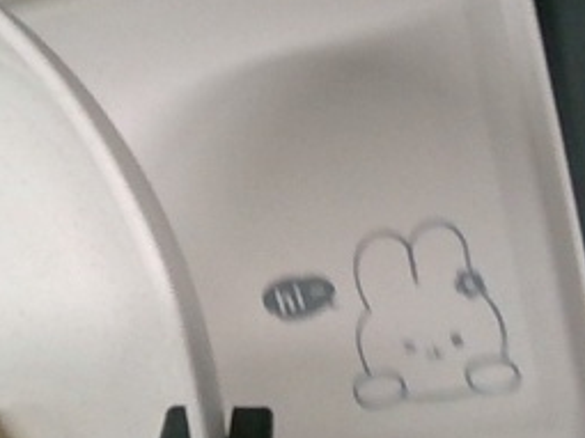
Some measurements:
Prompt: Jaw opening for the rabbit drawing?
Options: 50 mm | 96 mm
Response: 50 mm

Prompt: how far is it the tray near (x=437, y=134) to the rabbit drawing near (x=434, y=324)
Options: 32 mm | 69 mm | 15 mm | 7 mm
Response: 69 mm

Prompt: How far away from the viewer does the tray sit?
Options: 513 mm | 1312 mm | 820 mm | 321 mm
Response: 321 mm

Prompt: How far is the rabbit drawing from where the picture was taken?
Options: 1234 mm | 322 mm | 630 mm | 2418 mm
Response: 322 mm

